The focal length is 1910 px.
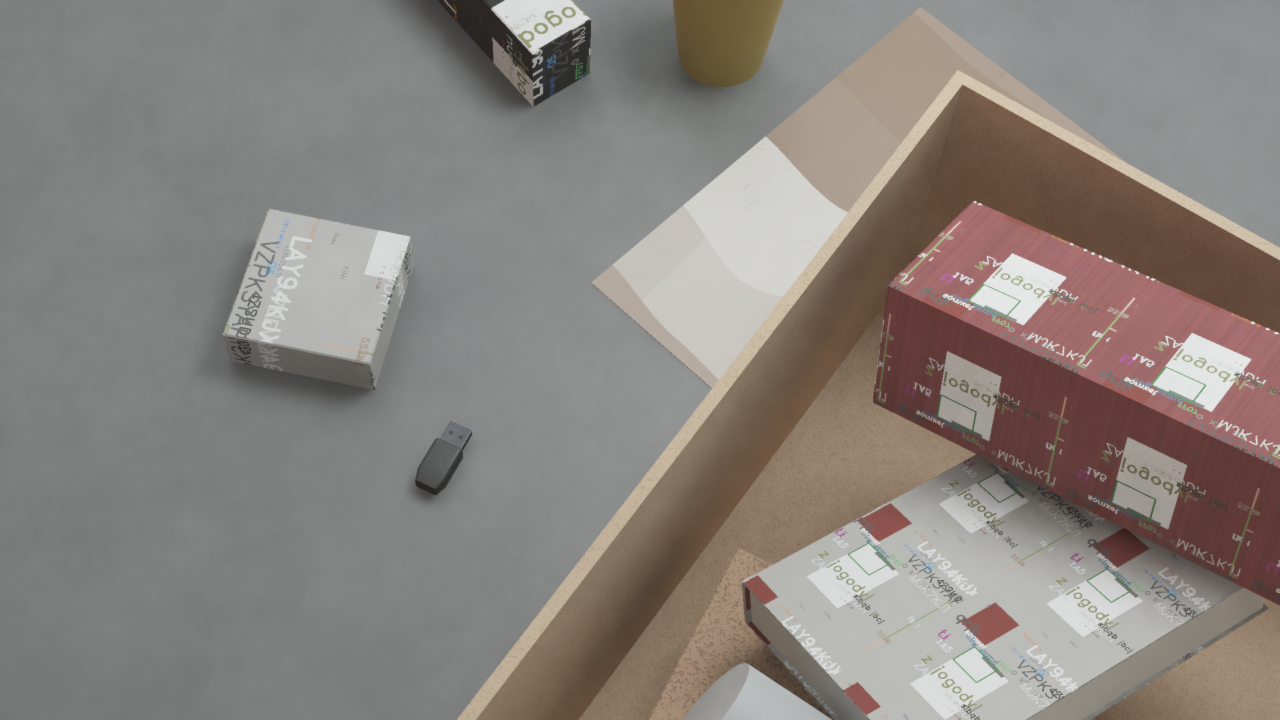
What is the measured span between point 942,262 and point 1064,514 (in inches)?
4.55

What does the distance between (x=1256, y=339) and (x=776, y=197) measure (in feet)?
1.04

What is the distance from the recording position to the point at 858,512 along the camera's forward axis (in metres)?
0.92

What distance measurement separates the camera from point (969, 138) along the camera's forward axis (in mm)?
865

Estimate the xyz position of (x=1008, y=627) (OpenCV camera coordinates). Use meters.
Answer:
(0.144, 0.105, 0.748)

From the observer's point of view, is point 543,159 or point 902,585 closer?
point 902,585

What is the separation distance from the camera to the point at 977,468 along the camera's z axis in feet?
2.67

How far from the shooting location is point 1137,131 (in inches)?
41.03

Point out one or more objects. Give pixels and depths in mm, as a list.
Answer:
- plug [442, 459]: 920 mm
- box [319, 299]: 940 mm

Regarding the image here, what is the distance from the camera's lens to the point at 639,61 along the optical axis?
1052 mm

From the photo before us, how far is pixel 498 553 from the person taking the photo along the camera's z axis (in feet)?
2.98

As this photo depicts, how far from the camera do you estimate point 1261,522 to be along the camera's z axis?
0.73 metres

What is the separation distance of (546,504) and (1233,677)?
332 mm

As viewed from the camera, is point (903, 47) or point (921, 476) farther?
point (903, 47)

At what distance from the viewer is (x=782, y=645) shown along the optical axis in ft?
2.54

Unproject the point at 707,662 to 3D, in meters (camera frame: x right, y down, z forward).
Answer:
(0.028, 0.127, 0.806)

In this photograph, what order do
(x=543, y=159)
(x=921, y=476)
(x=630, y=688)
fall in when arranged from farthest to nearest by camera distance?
(x=543, y=159), (x=921, y=476), (x=630, y=688)

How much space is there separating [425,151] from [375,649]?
279mm
